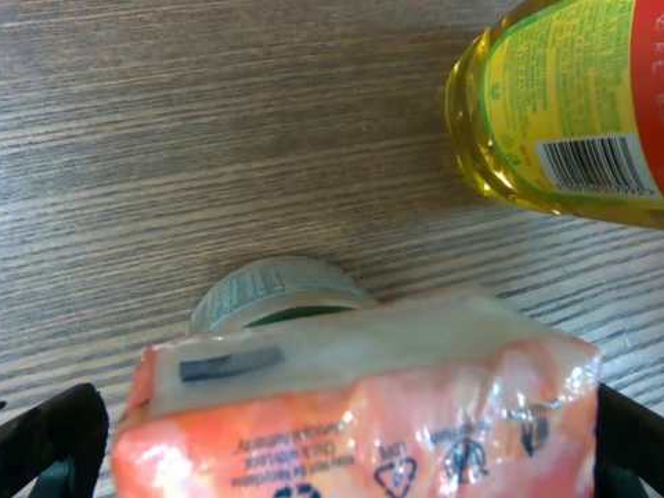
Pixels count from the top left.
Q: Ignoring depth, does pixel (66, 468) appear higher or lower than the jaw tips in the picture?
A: lower
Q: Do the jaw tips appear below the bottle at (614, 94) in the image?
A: yes
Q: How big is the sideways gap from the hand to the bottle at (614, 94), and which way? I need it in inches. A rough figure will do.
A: right: 2 inches
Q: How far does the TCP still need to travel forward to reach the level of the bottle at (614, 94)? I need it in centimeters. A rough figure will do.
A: 2 centimeters
